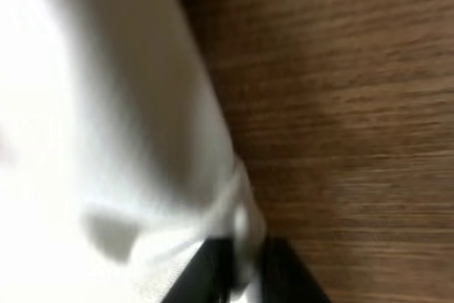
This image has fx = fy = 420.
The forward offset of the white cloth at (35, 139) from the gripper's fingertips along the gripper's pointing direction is 16 mm.
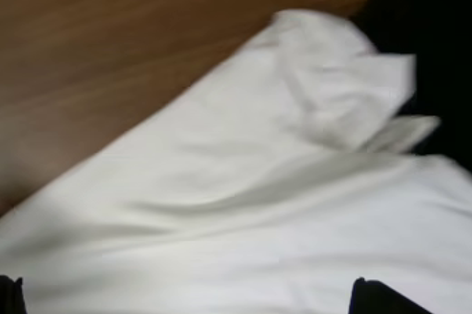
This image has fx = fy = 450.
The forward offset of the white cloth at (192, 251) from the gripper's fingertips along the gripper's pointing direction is 276 mm.
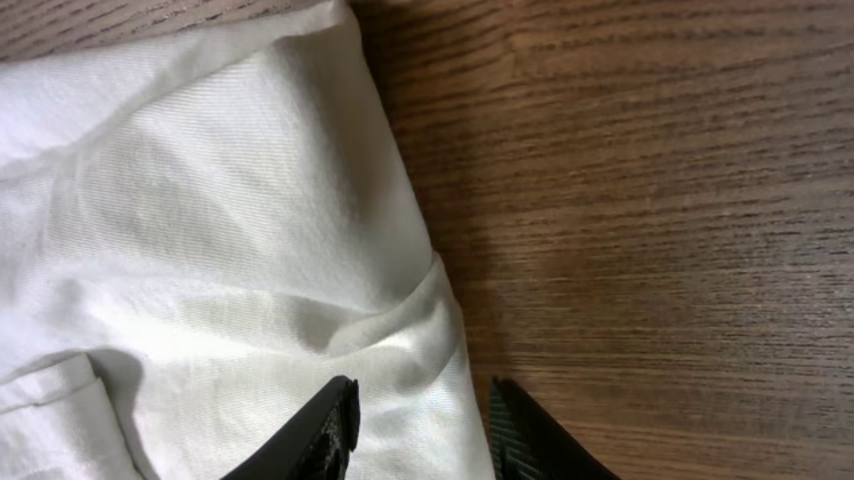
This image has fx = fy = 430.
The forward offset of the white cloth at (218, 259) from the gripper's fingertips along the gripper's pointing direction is 39 mm.
